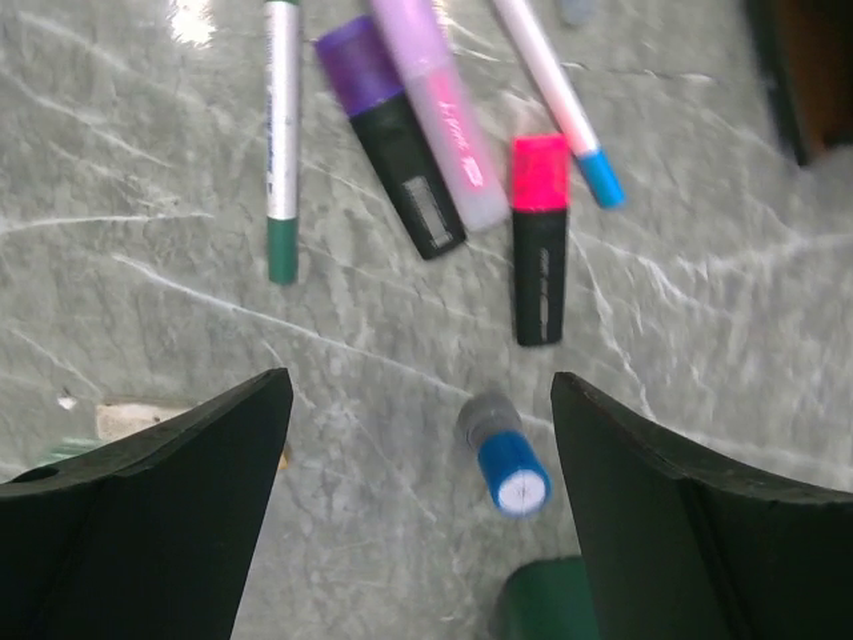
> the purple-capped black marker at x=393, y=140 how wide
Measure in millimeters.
26 mm
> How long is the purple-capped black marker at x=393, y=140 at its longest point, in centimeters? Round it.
10 cm
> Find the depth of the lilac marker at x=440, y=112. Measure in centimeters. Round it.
22 cm
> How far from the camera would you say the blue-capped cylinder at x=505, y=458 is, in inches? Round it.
9 in
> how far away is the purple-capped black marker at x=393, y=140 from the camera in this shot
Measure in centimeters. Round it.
22 cm
